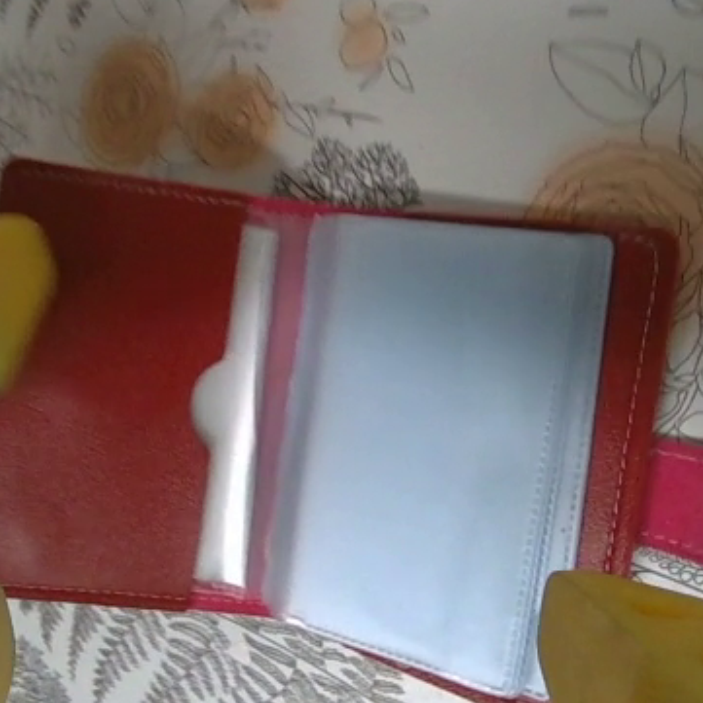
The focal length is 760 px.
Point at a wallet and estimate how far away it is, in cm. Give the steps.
Pixel: (328, 419)
Endpoints: (357, 647), (414, 212)
Span in the image = √((414 − 357)² + (647 − 212)²) = 439 px
Real span ≈ 9.9 cm
Depth = focal length × real span / span in the image = 760 × 9.9 / 439 = 17.1 cm
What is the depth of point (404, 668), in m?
0.169
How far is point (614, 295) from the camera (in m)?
0.152
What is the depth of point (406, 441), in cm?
17.2
